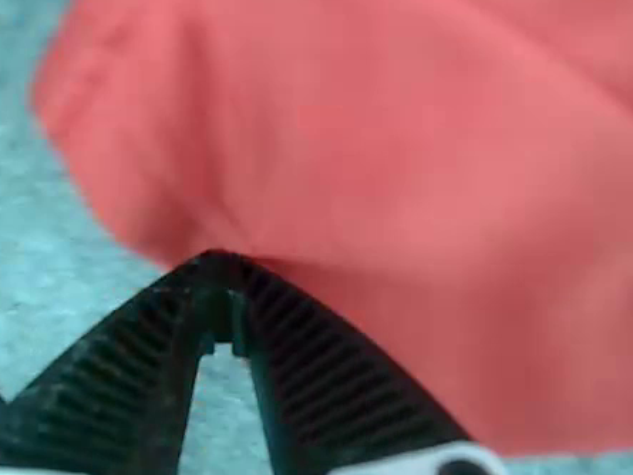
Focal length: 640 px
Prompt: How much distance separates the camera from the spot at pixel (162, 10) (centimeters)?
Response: The camera is 9.8 cm from the spot at pixel (162, 10).

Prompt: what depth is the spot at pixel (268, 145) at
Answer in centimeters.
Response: About 11.2 cm from the camera.

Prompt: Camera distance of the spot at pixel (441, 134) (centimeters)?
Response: That's 10.9 cm.

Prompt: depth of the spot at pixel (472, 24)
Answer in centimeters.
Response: I'd say 9.8 cm.

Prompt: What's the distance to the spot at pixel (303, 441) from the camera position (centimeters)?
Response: It's about 8.8 cm away.

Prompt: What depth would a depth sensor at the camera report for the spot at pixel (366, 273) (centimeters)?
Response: Approximately 12.7 cm.

